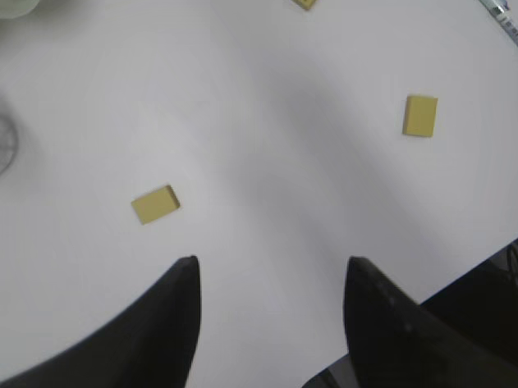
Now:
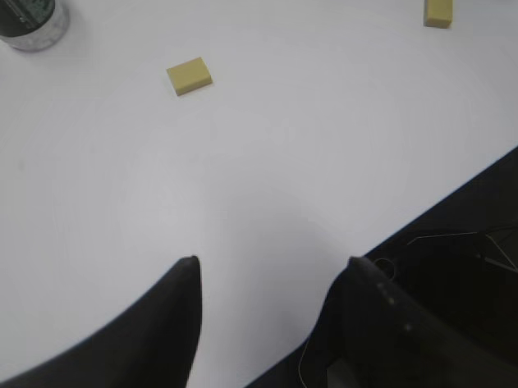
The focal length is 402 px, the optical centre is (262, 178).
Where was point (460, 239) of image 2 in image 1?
hidden
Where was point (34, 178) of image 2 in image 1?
[22, 312]
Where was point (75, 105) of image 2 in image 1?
[46, 238]
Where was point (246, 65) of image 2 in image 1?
[214, 187]
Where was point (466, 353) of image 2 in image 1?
on the gripper
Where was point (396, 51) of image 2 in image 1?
[369, 166]
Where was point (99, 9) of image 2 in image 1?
[48, 123]
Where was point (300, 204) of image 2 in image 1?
[270, 328]
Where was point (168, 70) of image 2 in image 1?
[134, 205]
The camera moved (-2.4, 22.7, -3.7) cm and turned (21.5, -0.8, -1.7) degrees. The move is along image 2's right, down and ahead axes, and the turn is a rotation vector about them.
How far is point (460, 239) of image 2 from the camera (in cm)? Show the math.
In image 1: hidden, so can't triangulate
Depth: about 98.1 cm
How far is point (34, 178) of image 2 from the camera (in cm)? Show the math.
In image 1: (22, 312)
Lens distortion: small
Without the rotation = (22, 312) rotated by (-21.5, 0.8, 1.7) degrees = (-32, 502)
Parallax in y = 502 - 178 = 324 px
Pixels from centre = 502 - 178 = 324 px
Depth = (focal length * move down - pixels from centre * move ahead) / parallax = (402 * 22.7 - 324 * (-3.7)) / 324 = (9125.4 - (-1198.8)) / 324 = 10324.2 / 324 = 31.9 cm
